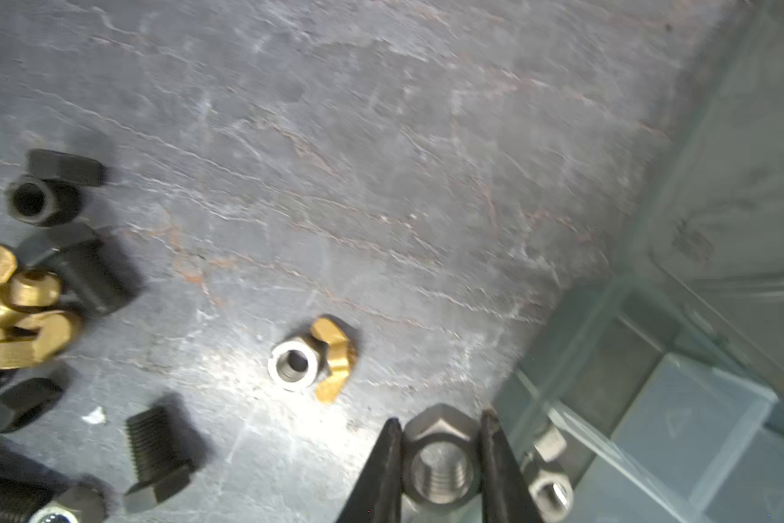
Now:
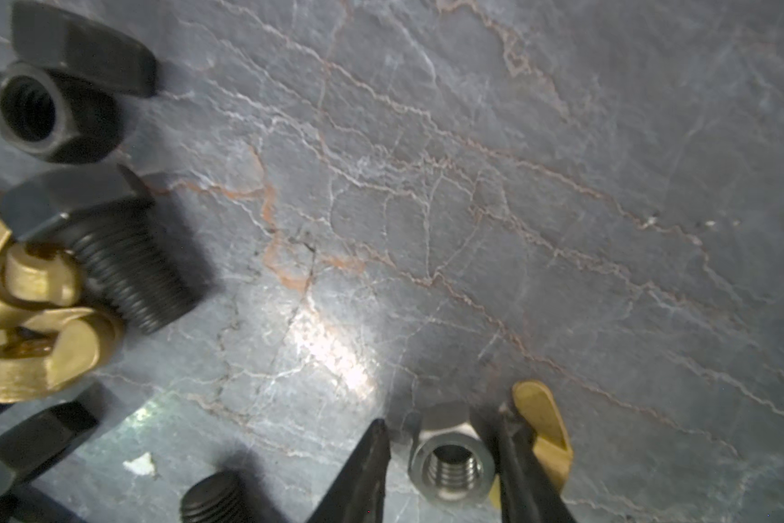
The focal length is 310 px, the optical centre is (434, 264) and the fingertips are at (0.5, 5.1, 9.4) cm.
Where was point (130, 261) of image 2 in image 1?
[90, 275]
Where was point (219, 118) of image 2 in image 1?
[142, 193]
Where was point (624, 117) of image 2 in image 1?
[359, 170]
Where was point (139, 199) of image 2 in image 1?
[95, 241]
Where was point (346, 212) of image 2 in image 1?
[221, 234]
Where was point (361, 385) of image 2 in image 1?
[239, 333]
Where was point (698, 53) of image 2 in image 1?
[388, 139]
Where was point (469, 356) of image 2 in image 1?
[302, 305]
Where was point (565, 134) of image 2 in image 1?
[332, 181]
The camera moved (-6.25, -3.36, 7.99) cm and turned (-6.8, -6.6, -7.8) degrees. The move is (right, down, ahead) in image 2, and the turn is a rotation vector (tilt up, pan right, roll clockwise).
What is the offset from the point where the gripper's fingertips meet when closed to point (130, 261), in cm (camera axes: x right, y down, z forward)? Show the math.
Match in image 1: (90, 275)
Lens distortion: small
Without the rotation = (90, 275) rotated by (6.8, 6.6, 7.8) degrees = (162, 199)
Shift in y = 199 - 261 = -62 px
Pixels from centre = 199 - 264 = -65 px
Depth = (focal length * move down - pixels from centre * move ahead) / shift = (310 * (-3.36) - (-65) * 7.99) / (-62) = (-1041.6 - (-519.35)) / (-62) = -522.25 / (-62) = 8.4 cm
Right of the camera = (x - centre x) * depth / focal length = (130 - 434) * 8.4 / 310 = -8.2 cm
Down from the camera = (y - centre y) * depth / focal length = (261 - 264) * 8.4 / 310 = -0.1 cm
Offset = (right, down, depth) - fingertips = (-8.2, -0.1, 8.4) - (0.5, 5.1, 9.4) = (-8.7, -5.2, -1.0) cm
Is that point where the fingertips would close? no
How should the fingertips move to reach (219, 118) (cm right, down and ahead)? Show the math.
Match in image 1: (142, 193)
Lens distortion: small, but non-square pixels can throw off triangulation
Depth: about 8.6 cm
Right of the camera: about -6.0 cm
Down from the camera: about -3.8 cm
Offset = (right, down, depth) - fingertips = (-6.0, -3.8, 8.6) - (0.5, 5.1, 9.4) = (-6.5, -8.9, -0.8) cm
Is that point where the fingertips would close? no
